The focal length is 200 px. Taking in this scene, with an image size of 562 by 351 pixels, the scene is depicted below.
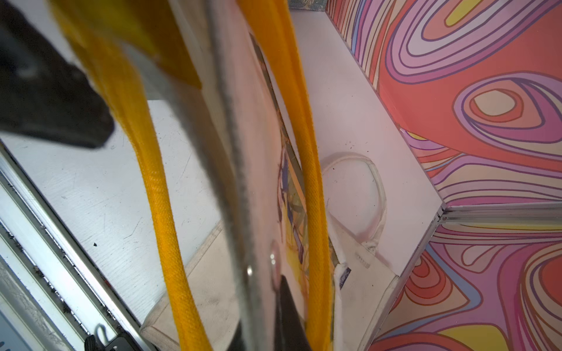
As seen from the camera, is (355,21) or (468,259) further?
(355,21)

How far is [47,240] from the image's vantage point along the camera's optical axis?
271 millimetres

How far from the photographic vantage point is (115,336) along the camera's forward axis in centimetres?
27.4

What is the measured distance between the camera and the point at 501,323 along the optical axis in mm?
356

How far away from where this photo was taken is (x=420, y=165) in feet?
1.950

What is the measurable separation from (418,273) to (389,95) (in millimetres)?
477

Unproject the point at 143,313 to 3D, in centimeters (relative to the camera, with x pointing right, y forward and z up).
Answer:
(-19.3, 29.5, -19.4)

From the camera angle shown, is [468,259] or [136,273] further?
[468,259]

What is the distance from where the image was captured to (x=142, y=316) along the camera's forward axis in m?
0.294

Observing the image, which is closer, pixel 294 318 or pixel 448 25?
pixel 294 318

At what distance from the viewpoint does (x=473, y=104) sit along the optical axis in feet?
1.513

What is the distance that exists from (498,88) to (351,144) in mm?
310

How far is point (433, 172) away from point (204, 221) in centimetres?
67.5

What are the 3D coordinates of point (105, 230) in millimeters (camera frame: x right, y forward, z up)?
(-251, 296, -78)

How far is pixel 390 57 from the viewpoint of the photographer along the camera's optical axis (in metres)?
0.533

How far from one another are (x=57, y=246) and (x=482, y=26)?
0.829 metres

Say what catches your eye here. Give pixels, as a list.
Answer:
- canvas bag (261, 127)

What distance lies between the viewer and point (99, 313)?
0.906ft
